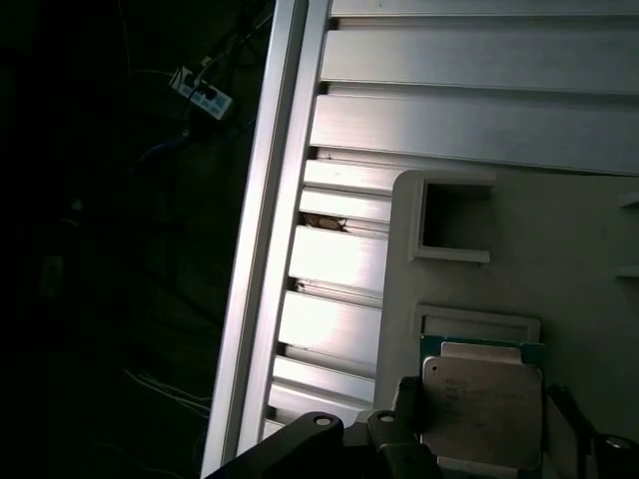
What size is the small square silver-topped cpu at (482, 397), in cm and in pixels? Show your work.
Real size ≈ 3.5 cm
Endpoints: (477, 461), (486, 361)
Size in the image = √((486 - 477)² + (461 - 361)²) = 100 px
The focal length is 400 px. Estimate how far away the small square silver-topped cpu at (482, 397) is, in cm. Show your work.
Distance from the camera = focal length · real size / size in the image = 400 · 3.5 / 100 = 14.0 cm
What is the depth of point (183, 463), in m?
1.08
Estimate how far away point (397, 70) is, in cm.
21.7
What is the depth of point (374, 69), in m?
0.22
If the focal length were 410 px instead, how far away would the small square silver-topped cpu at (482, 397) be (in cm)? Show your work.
Distance from the camera = focal length · real size / size in the image = 410 · 3.5 / 100 = 14.3 cm
